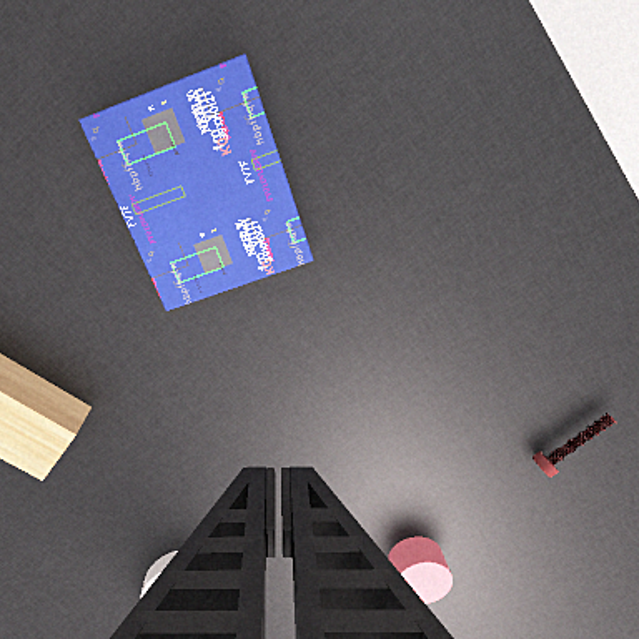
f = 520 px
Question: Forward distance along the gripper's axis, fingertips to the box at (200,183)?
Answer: The box at (200,183): 23.4 cm.

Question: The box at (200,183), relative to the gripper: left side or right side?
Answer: The box at (200,183)? left.

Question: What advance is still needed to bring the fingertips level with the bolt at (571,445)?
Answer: Around 24.8 cm forward.

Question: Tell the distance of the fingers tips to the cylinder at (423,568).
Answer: Close to 37.8 cm.

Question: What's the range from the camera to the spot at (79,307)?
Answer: 35.4 cm.

